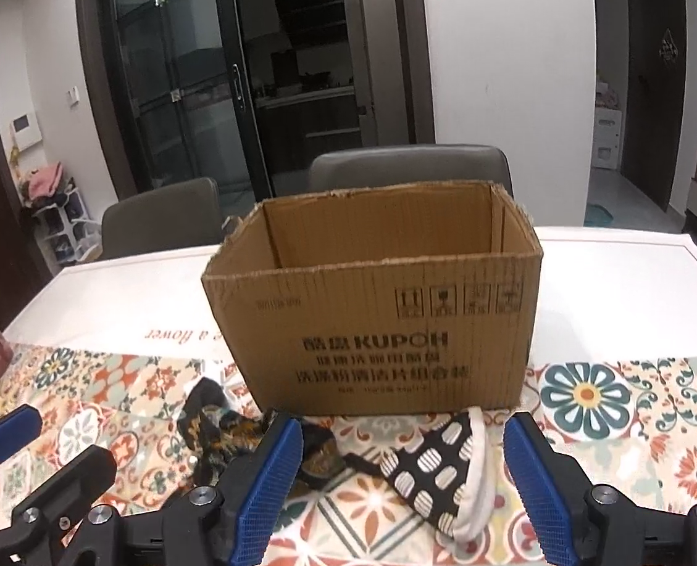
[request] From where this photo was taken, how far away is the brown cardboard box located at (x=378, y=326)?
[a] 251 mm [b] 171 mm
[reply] a
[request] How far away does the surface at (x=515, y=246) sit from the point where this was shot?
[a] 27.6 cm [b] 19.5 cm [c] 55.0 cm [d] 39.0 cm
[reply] a
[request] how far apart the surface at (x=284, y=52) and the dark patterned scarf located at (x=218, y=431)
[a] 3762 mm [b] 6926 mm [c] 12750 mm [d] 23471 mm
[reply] a
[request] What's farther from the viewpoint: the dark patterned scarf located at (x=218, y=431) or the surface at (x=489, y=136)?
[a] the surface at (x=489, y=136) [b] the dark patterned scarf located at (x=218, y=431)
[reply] a
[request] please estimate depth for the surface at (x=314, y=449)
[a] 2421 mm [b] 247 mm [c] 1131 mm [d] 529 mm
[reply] b
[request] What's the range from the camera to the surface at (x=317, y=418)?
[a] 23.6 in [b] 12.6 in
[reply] b
